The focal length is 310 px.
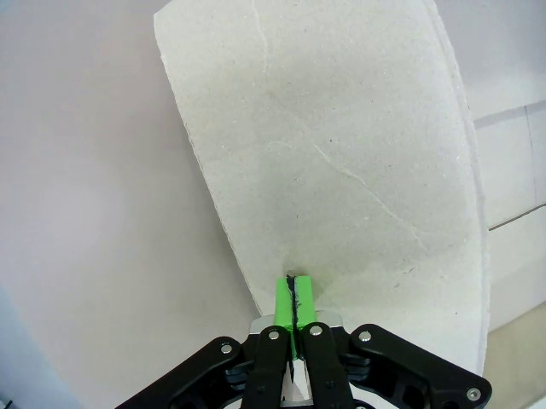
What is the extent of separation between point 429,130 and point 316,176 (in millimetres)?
55

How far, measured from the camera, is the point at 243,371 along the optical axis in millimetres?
97

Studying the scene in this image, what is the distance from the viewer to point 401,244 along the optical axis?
13.8cm

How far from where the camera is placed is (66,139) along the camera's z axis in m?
0.22

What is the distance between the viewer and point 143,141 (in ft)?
0.70

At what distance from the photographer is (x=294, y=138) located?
13.6 centimetres

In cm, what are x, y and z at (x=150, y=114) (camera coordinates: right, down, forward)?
(-8.9, -6.9, 20.9)

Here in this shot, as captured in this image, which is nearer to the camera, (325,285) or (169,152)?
(325,285)

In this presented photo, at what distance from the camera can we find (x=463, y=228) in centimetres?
12.6

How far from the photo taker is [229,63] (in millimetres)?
133

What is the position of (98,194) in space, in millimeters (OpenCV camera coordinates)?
(-144, -11, 230)

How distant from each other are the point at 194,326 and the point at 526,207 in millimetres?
322

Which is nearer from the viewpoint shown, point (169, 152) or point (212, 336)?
point (169, 152)

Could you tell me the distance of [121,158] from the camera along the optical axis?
22.0cm

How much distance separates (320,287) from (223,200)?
0.226 ft

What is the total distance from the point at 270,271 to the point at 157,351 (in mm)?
193

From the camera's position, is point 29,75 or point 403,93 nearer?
point 403,93

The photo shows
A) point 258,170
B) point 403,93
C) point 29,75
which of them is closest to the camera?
point 403,93

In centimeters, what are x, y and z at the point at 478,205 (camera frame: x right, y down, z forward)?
(9.6, -0.1, 12.0)

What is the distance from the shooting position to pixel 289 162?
0.462 ft

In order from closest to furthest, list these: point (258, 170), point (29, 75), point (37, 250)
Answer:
1. point (258, 170)
2. point (29, 75)
3. point (37, 250)

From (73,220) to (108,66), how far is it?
0.14 m

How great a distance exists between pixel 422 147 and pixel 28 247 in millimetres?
355
